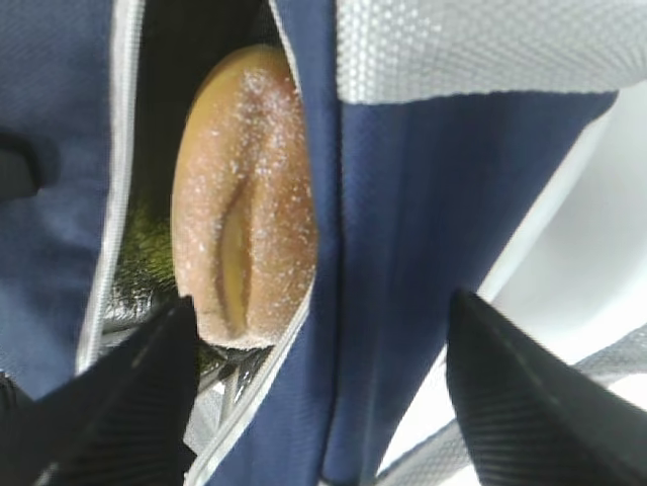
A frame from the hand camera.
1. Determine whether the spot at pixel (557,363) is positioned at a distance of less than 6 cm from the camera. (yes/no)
no
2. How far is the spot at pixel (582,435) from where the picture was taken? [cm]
It's 6.5 cm away.
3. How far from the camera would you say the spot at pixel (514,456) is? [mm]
The camera is 82 mm from the spot at pixel (514,456).
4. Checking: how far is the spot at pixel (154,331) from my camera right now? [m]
It's roughly 0.097 m from the lens.
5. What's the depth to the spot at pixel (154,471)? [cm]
It's roughly 9.0 cm from the lens.
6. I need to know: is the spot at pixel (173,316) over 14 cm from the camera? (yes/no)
no
